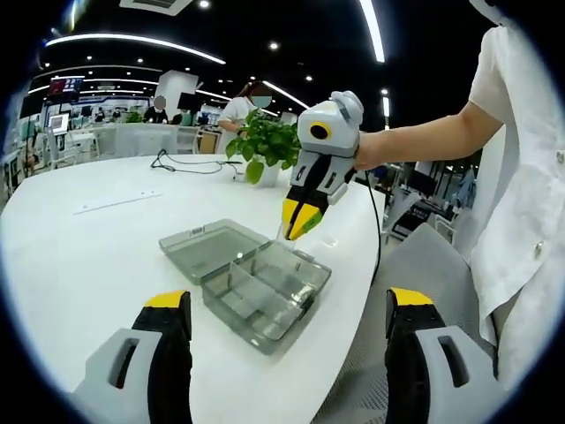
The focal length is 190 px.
Figure out whether the point at (370, 199) or the box at pixel (257, 292) is nearer the camera. box at pixel (257, 292)
The point at (326, 141) — depth? Answer in centimeters. Roughly is fine. Just the number. 22
What depth would a depth sensor at the camera report for the point at (424, 203)? Answer in centimeters. Roughly is fine. Just the number. 227
So how far away from us is the point at (379, 135) in this picture? Answer in centimeters. Roughly is fine. Just the number. 26
What distance is the point at (357, 193) from the camera at? Answer in centimeters. Roughly is fine. Just the number. 120
How far away does the point at (205, 227) sit from the point where this was shot? Answer in centimeters. Roughly is fine. Just the number. 32
Say whether the point at (180, 84) is located less than 200 cm from the camera that shot this. No
Find the distance between the point at (424, 203) and the box at pixel (257, 292). Answer in centimeters. Roughly is fine. Just the number. 296
